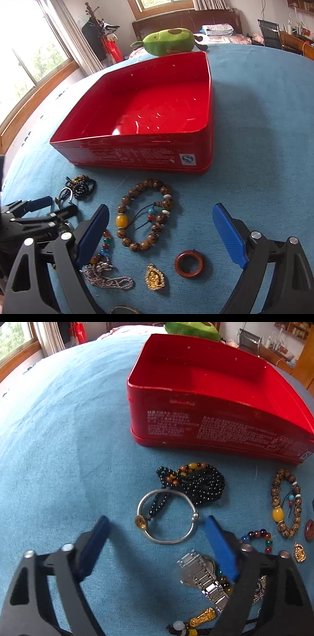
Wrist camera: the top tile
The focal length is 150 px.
> Depth estimate for the red tin at x=141, y=116, please. I need it in m. Digits only.
0.263
> The point at x=121, y=199 is how far from the blue cloth at x=269, y=145 (m)? Digits only.
0.204
> Camera distance of the blue cloth at x=269, y=145 (m)? Digits only.
0.152
> Any idea how far the red tin at x=141, y=116 is from the point at x=190, y=177 (m)? Digits only.
0.153
> What's the camera depth reading for the point at x=157, y=225 (m)? Digits only.
0.138
> Depth of the point at x=121, y=199 from the viewer (m)? Digits only.
0.177
> Which one's further back, the point at x=190, y=177 or the point at x=174, y=221?
point at x=190, y=177
